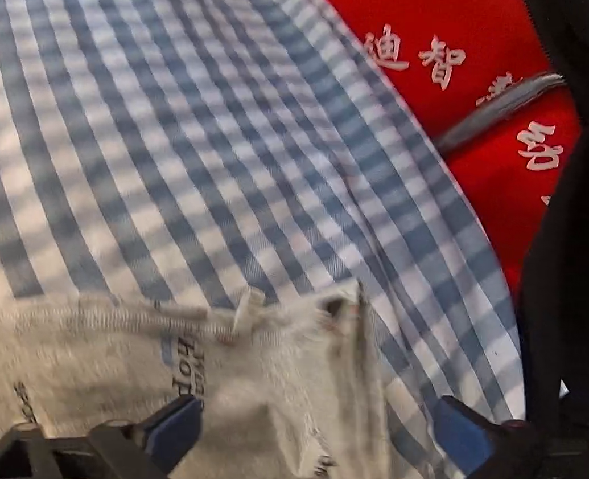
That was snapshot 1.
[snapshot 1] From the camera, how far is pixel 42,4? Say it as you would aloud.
twenty-three centimetres
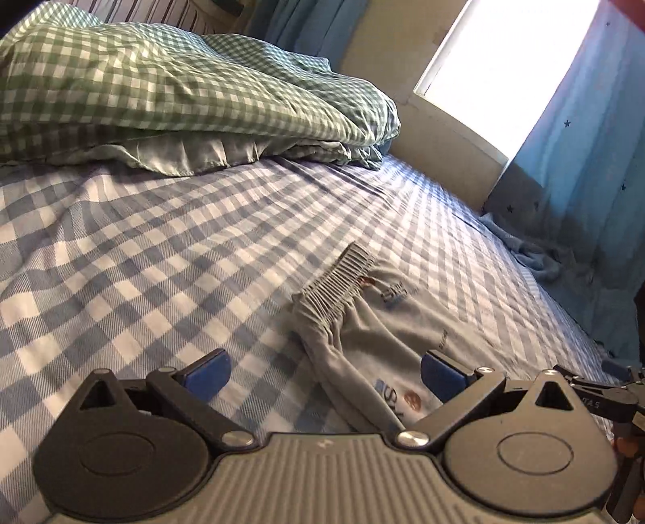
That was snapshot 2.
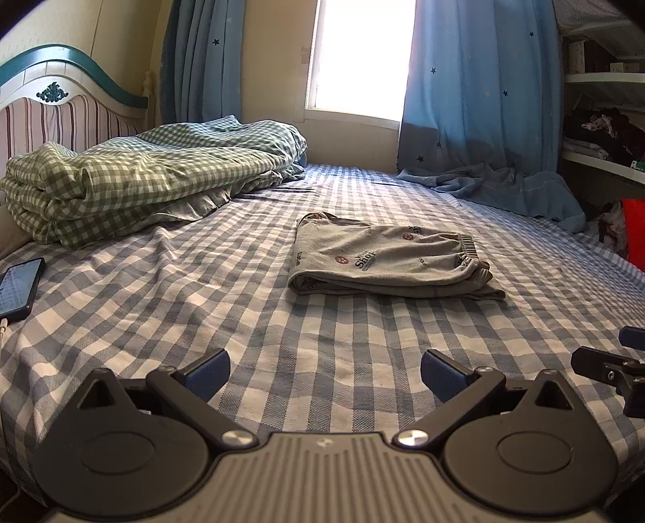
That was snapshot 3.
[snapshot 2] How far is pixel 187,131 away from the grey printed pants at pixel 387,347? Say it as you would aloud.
thirty-one centimetres
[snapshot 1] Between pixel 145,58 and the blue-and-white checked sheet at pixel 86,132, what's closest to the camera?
the blue-and-white checked sheet at pixel 86,132
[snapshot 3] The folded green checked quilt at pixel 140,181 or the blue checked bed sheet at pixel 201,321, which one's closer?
the blue checked bed sheet
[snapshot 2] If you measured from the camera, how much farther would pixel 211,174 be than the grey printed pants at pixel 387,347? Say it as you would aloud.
eleven centimetres
